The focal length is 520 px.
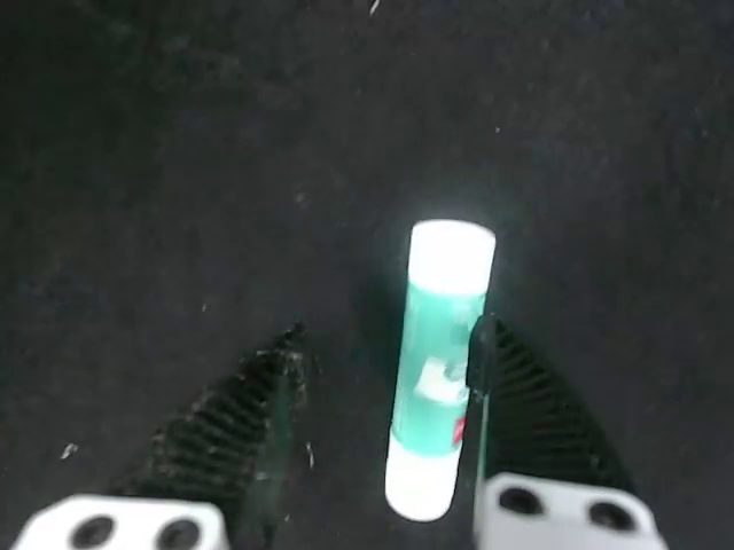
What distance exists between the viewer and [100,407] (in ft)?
0.481

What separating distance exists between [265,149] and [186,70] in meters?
0.024

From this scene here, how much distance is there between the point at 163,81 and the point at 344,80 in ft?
0.134

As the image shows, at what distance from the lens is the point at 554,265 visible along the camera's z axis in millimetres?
141

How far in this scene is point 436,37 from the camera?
118mm

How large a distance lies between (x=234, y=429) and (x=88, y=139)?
3.00 inches

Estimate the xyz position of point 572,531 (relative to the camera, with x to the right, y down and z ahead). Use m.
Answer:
(0.030, 0.037, 0.073)

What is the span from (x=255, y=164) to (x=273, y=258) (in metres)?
0.024

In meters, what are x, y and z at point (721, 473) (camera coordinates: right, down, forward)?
(0.120, 0.068, 0.171)

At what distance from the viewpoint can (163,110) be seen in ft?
0.393

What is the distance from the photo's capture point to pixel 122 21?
113 mm

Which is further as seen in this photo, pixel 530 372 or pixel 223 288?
pixel 223 288

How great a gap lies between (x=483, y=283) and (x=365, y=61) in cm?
6.0

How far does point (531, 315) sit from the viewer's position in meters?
0.146

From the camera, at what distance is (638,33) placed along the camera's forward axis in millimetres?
121

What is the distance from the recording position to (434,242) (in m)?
0.125

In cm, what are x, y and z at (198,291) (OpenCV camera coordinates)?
(-4.2, 0.6, 13.6)

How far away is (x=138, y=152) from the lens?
123 millimetres

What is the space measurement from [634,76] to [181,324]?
12.9 cm

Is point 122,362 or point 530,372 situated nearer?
point 530,372
